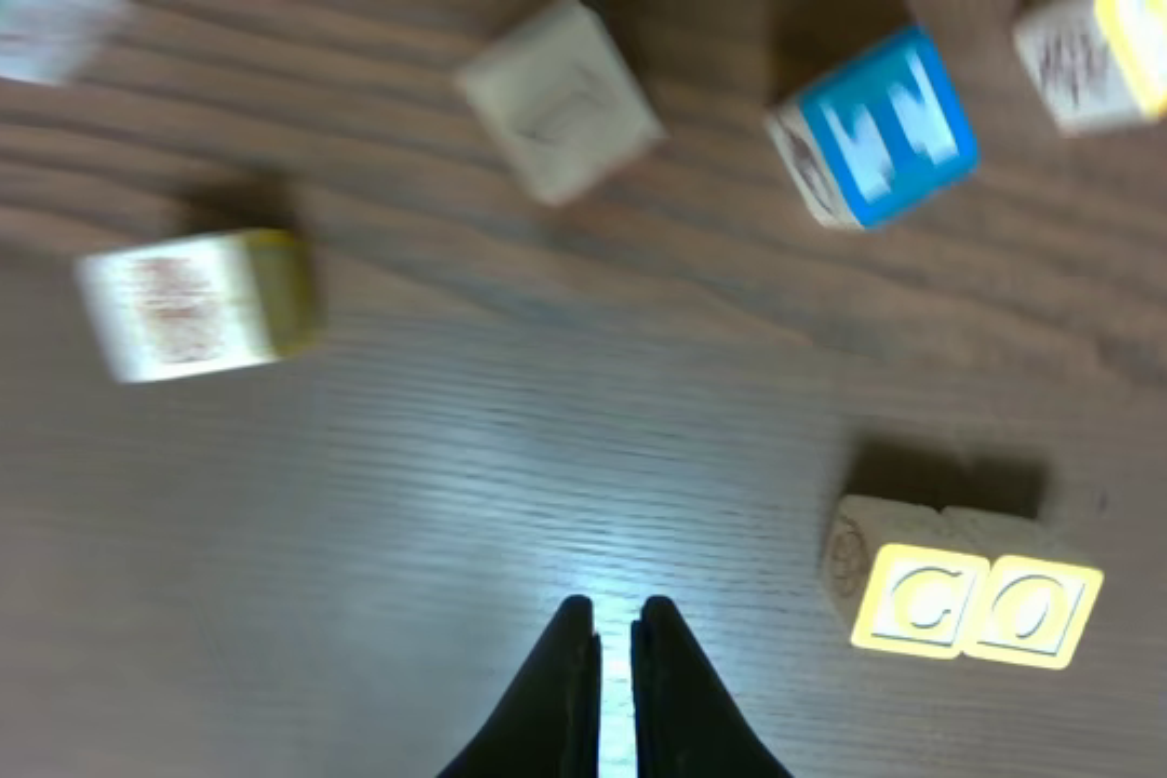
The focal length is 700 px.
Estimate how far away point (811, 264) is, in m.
0.18
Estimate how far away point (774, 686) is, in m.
0.22
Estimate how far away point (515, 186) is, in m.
0.18
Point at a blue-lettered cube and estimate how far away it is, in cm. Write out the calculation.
Position in the image: (872, 132)
Opposite edges: (838, 70), (915, 203)
Span in the image = √((915 − 838)² + (203 − 70)²) = 154 px
True span ≈ 3.3 cm
Distance = focal length × true span ÷ span in the image = 700 × 3.3 ÷ 154 = 15.0 cm
